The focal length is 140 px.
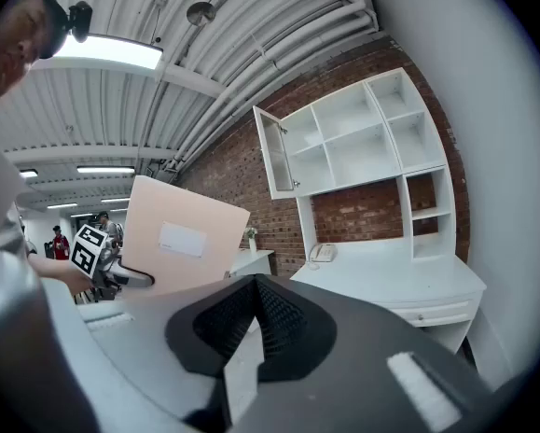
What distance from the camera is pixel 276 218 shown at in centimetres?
153.8

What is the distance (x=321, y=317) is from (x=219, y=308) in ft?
0.180

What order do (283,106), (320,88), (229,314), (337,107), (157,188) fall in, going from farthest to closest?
(283,106)
(320,88)
(337,107)
(157,188)
(229,314)

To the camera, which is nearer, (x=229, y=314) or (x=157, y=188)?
(x=229, y=314)

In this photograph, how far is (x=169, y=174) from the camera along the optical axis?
2.898m

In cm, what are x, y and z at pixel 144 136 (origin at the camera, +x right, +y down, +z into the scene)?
(-223.2, -139.9, 173.8)

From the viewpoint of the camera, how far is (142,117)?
136.9 centimetres

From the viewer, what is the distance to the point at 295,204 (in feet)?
4.539

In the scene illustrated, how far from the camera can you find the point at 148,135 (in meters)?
1.791

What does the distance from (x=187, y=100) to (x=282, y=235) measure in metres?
2.189

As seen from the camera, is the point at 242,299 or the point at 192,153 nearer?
the point at 242,299

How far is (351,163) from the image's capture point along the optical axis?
0.962 meters

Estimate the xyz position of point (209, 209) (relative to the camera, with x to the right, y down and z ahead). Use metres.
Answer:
(-0.118, -0.013, 0.260)

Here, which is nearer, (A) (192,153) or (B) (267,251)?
(B) (267,251)

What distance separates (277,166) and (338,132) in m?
0.618

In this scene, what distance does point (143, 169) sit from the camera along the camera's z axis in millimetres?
2769

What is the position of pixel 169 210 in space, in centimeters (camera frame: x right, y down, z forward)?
(-18.7, -0.9, 22.7)

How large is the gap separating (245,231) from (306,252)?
0.785 meters

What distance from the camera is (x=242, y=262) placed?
1.344 meters

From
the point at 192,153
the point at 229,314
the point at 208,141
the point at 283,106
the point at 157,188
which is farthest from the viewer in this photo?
the point at 192,153

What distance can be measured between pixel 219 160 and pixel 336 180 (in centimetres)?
179.1

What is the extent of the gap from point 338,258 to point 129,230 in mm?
1134

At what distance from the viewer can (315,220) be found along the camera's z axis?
1.273 meters
